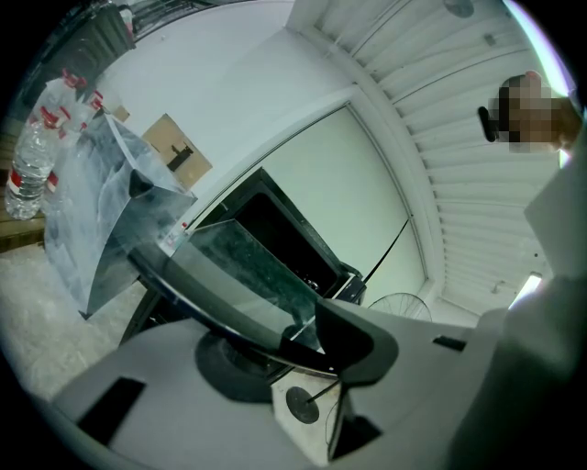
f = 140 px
### Tell me the distance from the camera to the spot at pixel x=367, y=237. In cm, please.
144 cm

### Which is nearer to the camera, would you say: the spot at pixel x=297, y=227 or the spot at pixel x=402, y=281?
The spot at pixel x=297, y=227

### Which one is closer to the lens, the spot at pixel x=395, y=218 or the spot at pixel x=311, y=214, in this image?
The spot at pixel x=311, y=214

### Report the depth value at the spot at pixel x=407, y=265. In cm, please.
181 cm

### How far is the spot at pixel x=395, y=218 from the spot at pixel x=341, y=121? In cm, please.
136 cm

### Depth of the spot at pixel x=341, y=121 from the viewer? In cm, please.
119 cm

### What is the direct line distance between the spot at pixel x=367, y=237 and the spot at pixel x=407, y=265? In cm, please.
116 cm

